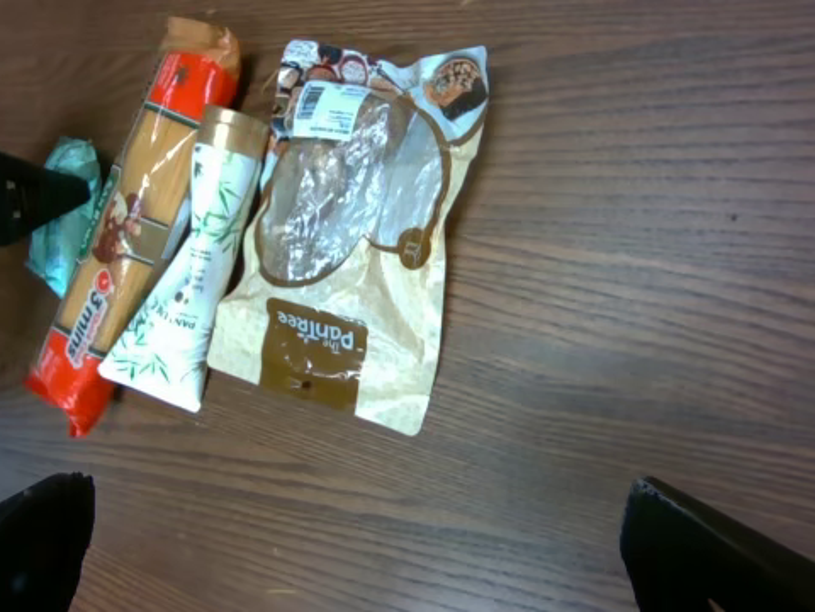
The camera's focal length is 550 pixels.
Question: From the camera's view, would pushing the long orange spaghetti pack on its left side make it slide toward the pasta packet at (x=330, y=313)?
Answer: yes

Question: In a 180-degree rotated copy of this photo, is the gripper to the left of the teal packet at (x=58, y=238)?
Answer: yes

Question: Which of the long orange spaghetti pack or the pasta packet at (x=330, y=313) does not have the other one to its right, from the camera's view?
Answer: the pasta packet

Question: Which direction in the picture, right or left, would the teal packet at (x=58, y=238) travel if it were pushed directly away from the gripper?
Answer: left

